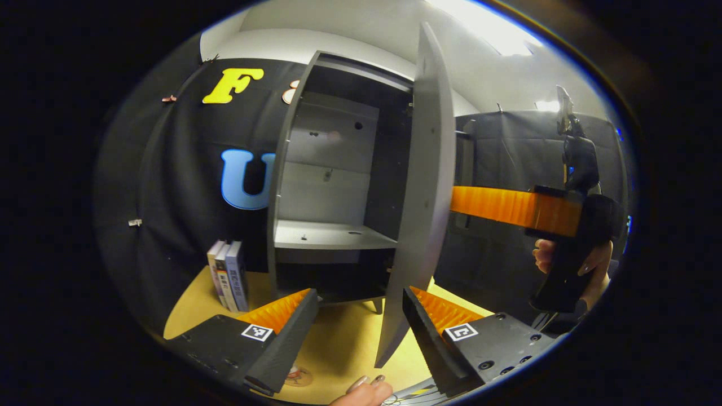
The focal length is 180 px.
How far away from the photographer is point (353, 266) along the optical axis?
74.8 centimetres

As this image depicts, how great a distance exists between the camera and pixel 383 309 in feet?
1.920

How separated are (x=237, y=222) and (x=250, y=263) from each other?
245 millimetres

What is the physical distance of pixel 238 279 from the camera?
1.374ft

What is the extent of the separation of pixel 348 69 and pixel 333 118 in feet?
0.935

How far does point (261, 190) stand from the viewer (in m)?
0.744

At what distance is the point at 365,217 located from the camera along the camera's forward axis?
0.779 m

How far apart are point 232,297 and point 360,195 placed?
0.681 metres

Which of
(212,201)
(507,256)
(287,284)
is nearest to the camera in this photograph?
(287,284)

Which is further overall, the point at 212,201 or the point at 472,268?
the point at 472,268

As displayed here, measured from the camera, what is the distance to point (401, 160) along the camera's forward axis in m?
0.564

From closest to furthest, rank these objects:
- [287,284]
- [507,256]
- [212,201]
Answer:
[287,284] < [212,201] < [507,256]

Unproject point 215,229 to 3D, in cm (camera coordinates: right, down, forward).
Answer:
(-68.2, 13.3, 64.9)

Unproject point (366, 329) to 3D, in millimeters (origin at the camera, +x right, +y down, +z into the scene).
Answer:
(23, 486, 485)

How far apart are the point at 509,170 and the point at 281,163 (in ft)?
4.037

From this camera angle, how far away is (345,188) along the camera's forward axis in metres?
0.739

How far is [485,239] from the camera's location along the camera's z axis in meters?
0.926

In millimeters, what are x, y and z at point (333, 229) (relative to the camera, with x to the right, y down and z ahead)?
(-92, 97, 626)

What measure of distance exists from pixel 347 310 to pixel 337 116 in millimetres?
904

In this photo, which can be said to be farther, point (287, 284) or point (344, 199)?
point (344, 199)

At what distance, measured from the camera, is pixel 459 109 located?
159.3 centimetres

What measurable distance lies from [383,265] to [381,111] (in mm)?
742
